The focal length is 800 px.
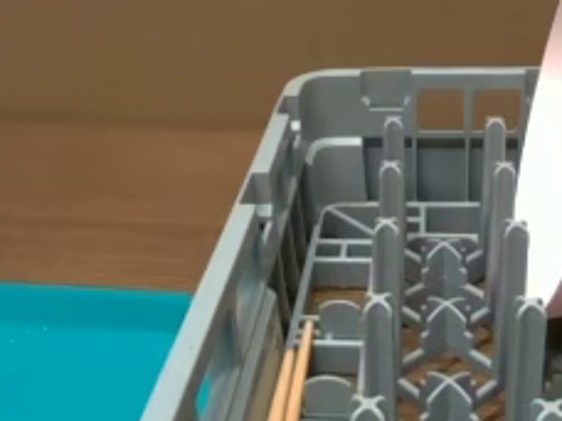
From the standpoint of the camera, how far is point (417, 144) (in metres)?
0.476

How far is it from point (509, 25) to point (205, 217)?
26.5 centimetres

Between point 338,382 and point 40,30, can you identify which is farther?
point 40,30

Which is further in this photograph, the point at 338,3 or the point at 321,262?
the point at 338,3

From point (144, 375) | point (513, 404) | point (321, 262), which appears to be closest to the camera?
point (513, 404)

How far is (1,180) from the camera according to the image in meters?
0.609

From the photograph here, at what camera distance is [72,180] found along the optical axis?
0.598 m

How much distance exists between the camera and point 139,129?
0.672 meters

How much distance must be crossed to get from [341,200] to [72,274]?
164 millimetres

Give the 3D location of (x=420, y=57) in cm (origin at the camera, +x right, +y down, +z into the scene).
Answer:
(10.9, -11.8, 60.7)

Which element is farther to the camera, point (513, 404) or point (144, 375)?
point (144, 375)

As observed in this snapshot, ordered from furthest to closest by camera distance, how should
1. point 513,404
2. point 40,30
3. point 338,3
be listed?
1. point 40,30
2. point 338,3
3. point 513,404

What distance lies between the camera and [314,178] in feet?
1.564

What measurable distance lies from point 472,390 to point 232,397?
10.9 cm

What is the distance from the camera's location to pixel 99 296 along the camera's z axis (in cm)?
43.6

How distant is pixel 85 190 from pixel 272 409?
30.5 cm

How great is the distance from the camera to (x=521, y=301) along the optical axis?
27.0cm

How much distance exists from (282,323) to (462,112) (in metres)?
0.182

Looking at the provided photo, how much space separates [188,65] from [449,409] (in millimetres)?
410

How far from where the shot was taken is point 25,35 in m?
0.681

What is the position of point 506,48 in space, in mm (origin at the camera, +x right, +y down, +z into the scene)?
(172, -123, 586)

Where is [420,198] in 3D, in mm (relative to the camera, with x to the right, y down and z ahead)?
(87, -8, 491)

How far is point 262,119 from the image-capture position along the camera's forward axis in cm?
66.3
